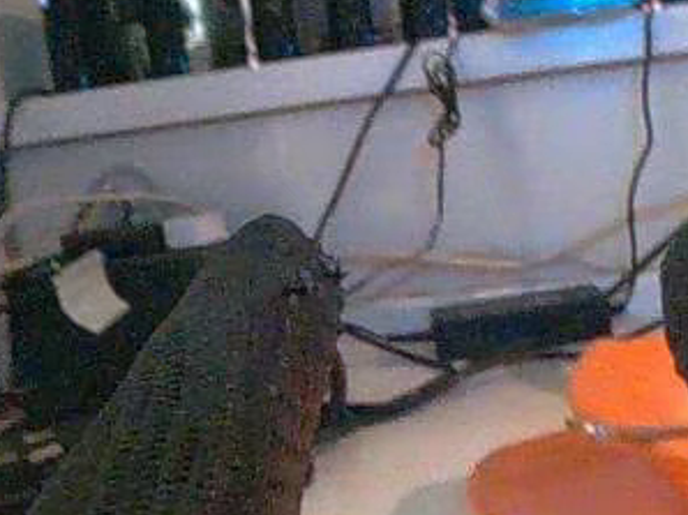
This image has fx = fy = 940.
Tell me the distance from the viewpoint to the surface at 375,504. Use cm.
45.9

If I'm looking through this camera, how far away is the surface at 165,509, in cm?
6.4

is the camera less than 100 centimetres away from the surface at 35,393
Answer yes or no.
Yes

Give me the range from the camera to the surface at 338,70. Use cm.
71.5

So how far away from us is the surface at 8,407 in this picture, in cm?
67.8

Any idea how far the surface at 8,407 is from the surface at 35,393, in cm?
2.4

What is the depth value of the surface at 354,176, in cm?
74.1

